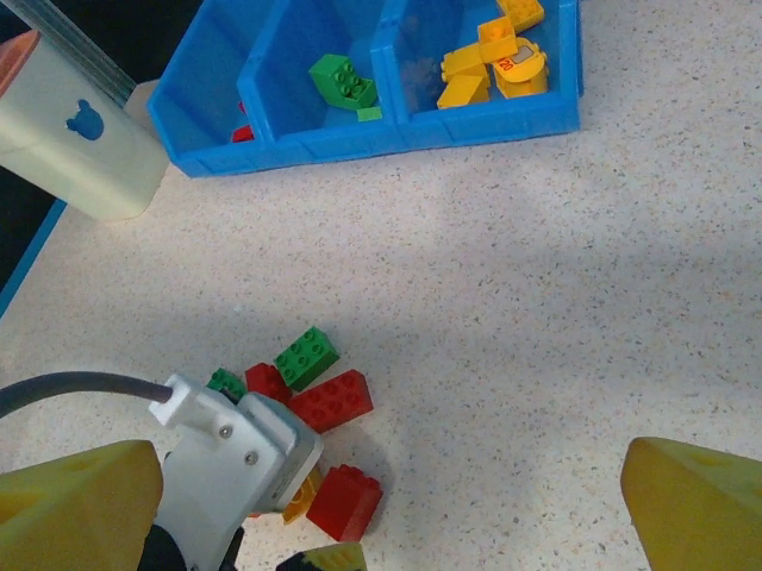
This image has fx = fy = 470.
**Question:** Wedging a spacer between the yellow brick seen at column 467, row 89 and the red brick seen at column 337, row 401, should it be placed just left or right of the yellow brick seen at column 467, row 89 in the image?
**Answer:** Left.

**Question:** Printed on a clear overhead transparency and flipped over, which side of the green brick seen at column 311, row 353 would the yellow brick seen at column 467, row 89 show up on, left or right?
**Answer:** Left.

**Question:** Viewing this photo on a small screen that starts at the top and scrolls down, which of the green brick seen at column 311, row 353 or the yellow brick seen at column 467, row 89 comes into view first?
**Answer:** The yellow brick.

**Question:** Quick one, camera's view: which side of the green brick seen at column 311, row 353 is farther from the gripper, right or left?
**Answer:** Left.

